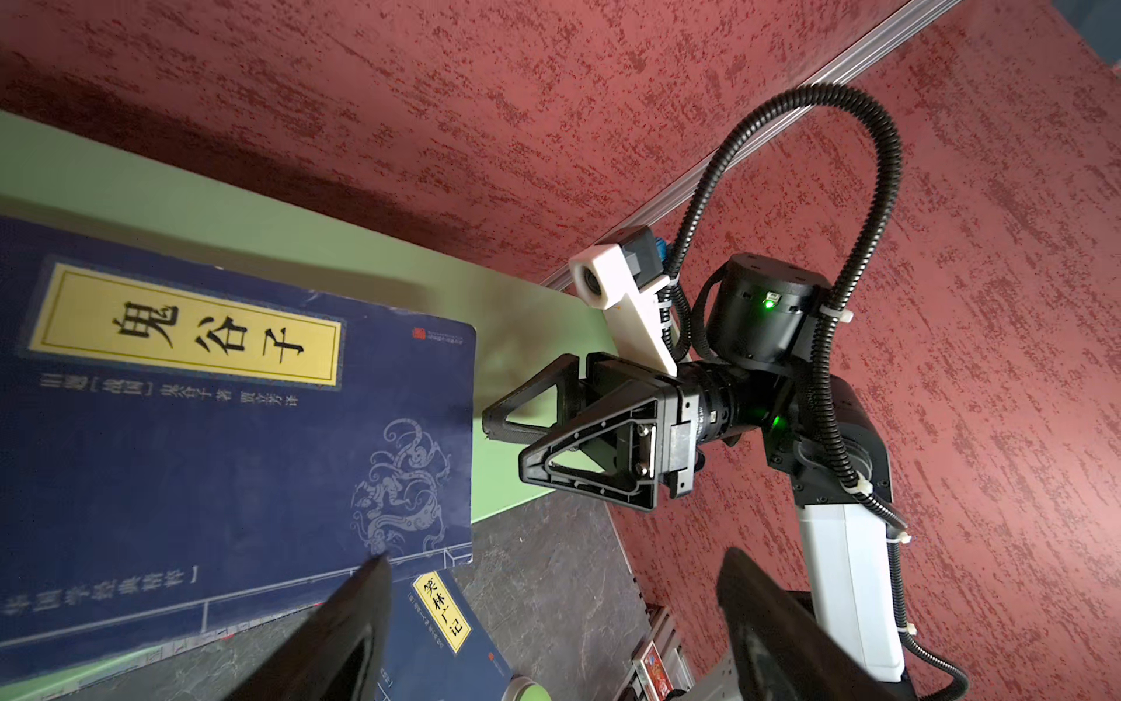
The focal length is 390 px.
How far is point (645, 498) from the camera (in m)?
0.221
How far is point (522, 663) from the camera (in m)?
0.537
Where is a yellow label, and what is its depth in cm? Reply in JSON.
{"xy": [107, 317], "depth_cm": 14.1}
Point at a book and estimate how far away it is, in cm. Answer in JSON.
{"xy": [235, 422], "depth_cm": 16.0}
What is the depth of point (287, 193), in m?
0.467
